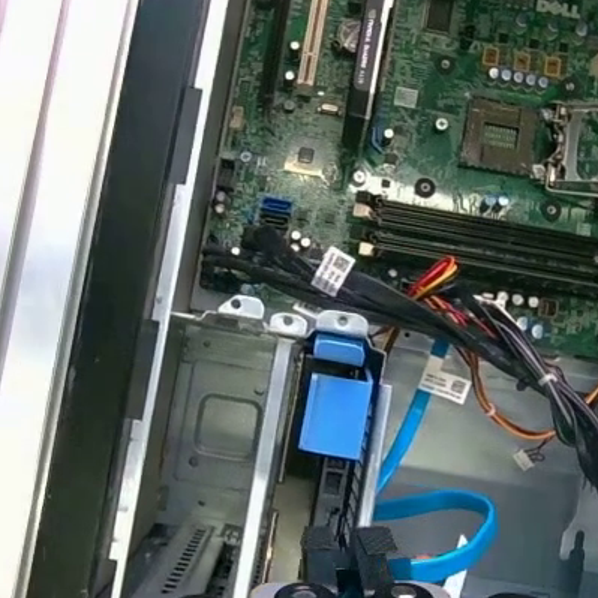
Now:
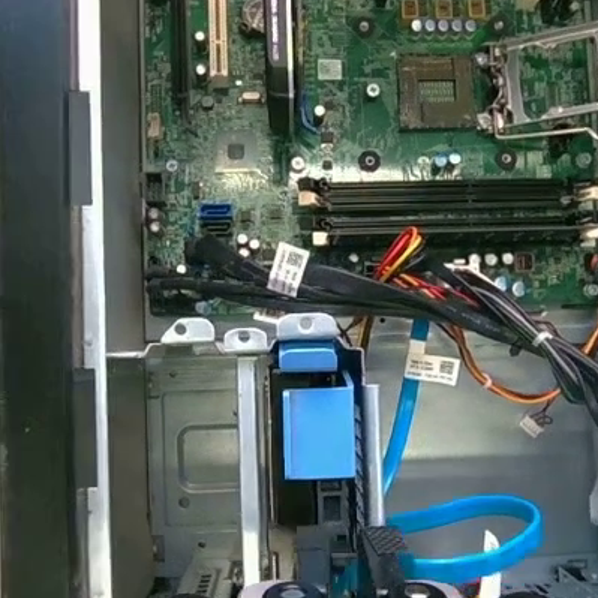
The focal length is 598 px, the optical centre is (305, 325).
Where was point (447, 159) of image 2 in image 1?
[496, 200]
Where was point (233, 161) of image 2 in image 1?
[301, 163]
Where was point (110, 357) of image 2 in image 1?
[173, 315]
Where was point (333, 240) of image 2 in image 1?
[377, 253]
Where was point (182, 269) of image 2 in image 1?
[236, 251]
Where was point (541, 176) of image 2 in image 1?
[581, 232]
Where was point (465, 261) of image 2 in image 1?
[493, 296]
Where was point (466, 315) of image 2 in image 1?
[484, 344]
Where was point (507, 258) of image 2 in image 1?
[533, 301]
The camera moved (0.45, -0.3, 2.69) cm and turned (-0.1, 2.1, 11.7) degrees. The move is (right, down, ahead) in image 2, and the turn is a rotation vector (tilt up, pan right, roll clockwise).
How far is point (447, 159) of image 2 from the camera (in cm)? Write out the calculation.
Same point in image 1: (496, 200)
Lens distortion: small
Corrected for the turn = (496, 200) rotated by (0.1, -2.1, -11.7) degrees = (443, 167)
Disparity in y = 167 − 159 = 8 px, too small to triangulate
Depth ≈ 31.9 cm
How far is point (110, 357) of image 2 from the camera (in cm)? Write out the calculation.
Same point in image 1: (173, 315)
Lens distortion: small
Corrected for the turn = (173, 315) rotated by (0.1, -2.1, -11.7) degrees = (151, 343)
Disparity in x = 151 − 110 = 41 px
Pixels from centre = 151 − 305 = -154 px
Depth = (focal length × move right − pixels from centre × move ahead) ÷ disparity = (598 × 0.45 − (-154) × 2.69) ÷ 41 = (269.1 − (-414.26)) ÷ 41 = 683.36 ÷ 41 = 16.7 cm
